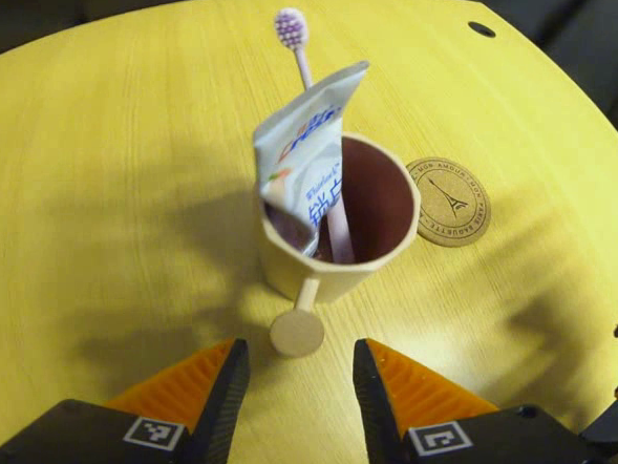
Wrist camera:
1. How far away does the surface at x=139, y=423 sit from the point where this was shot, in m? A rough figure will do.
The camera is 0.07 m from the surface at x=139, y=423.
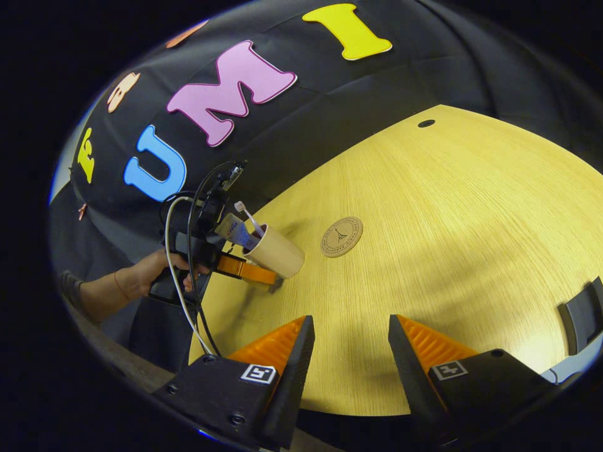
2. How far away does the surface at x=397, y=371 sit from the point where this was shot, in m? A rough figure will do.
The camera is 0.13 m from the surface at x=397, y=371.
